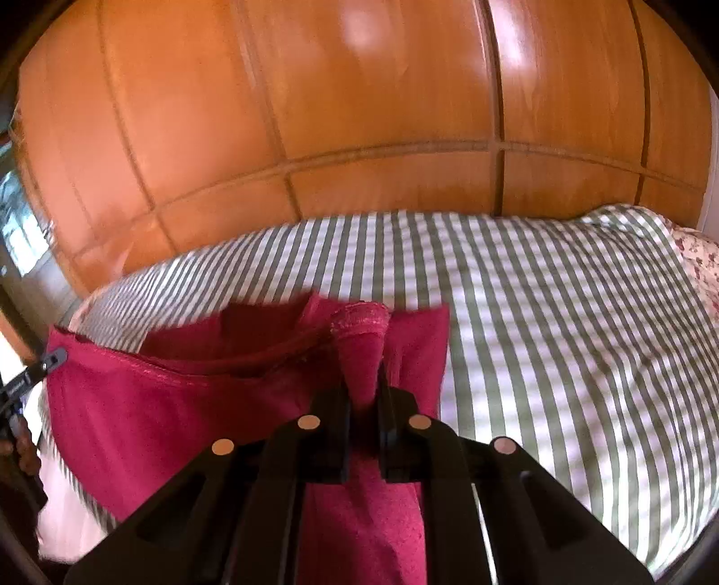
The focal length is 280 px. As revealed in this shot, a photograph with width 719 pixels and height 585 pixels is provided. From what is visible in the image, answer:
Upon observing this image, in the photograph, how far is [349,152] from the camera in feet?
1.444

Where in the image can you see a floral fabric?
[701,261]

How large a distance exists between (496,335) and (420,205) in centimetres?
31.3

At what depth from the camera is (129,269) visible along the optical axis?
687mm

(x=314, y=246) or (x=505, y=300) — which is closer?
(x=505, y=300)

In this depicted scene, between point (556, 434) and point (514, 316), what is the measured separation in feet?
0.499

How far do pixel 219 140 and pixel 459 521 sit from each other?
608 millimetres

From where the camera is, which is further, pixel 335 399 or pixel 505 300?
pixel 505 300

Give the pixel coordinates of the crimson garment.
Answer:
[180,414]

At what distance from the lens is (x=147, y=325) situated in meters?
0.436

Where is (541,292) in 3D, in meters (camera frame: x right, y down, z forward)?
(0.244, -0.014, 0.314)

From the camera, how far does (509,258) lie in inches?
14.26

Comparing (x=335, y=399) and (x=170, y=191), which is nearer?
(x=335, y=399)

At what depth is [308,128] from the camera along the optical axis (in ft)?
1.356

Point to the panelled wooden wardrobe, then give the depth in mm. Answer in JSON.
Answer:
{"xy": [360, 113], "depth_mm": 386}

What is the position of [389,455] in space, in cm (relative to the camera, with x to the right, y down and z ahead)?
(0.9, 4.2, 6.9)

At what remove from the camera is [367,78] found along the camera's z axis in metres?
0.339

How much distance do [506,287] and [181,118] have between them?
660mm

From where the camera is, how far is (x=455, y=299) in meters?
0.326

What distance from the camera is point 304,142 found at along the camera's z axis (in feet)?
1.418
